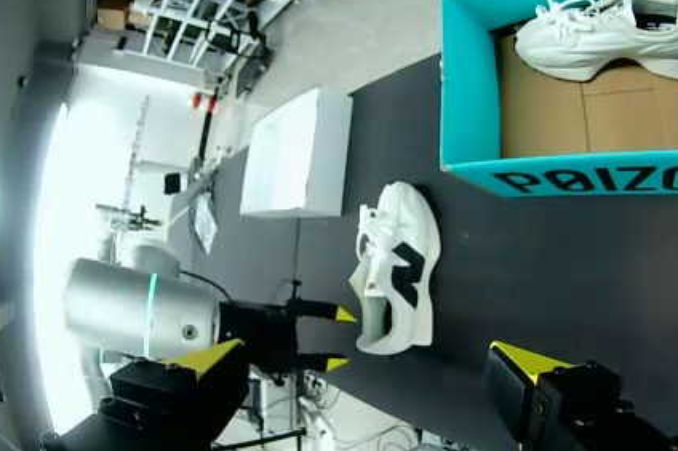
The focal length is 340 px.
**In a depth visualization where nearer surfaces are drawn brighter, which would appear brighter, the shoe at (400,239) or the white shoebox?**
The shoe

**To drag a cursor across this photo from the white shoebox to the shoe, which way would you move the mouse, right or left?**
Right

**As the camera sees it, on which side, right or left, is the shoe free to be touched without a sideways swipe also catching the white shoebox?**
Right

**Would the white shoebox lead if the white shoebox and the shoe got reeled in toward the camera together?**
No

